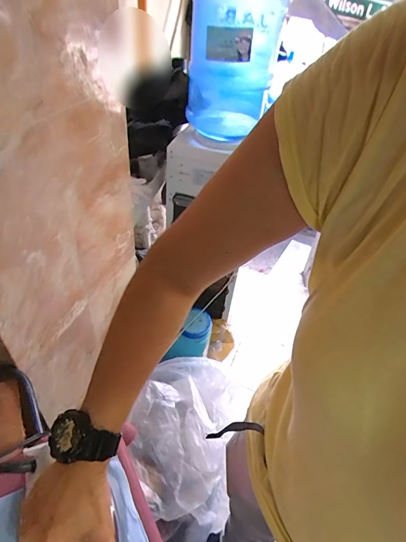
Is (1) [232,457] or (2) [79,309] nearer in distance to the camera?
(1) [232,457]

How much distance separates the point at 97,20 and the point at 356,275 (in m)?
0.560

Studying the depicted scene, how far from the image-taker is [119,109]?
642mm

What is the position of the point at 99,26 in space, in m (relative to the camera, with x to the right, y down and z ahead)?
(-0.161, -0.380, 0.541)

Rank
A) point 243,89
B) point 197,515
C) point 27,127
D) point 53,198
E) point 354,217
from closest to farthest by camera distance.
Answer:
point 354,217 → point 27,127 → point 53,198 → point 197,515 → point 243,89

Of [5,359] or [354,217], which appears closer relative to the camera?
[354,217]

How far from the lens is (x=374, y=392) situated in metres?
0.213

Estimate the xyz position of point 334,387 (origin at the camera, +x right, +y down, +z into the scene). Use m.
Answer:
(0.092, 0.081, 0.237)

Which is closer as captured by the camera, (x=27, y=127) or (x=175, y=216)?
(x=27, y=127)

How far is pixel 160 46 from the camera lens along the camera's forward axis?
96.57 inches

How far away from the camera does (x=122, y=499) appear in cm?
45.2

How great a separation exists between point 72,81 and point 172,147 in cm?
61.5

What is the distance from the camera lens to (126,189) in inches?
29.59

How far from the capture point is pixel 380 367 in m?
0.208

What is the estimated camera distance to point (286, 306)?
1738 mm

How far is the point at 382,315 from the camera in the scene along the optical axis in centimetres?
20.4

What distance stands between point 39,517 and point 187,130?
1.086 meters

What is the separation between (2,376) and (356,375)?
0.588m

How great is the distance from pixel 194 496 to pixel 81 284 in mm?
616

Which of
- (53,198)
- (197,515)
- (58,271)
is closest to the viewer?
(53,198)

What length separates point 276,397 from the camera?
39.5 centimetres

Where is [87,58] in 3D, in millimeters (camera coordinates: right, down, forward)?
(-176, -322, 525)

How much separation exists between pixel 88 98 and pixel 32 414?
1.721 feet
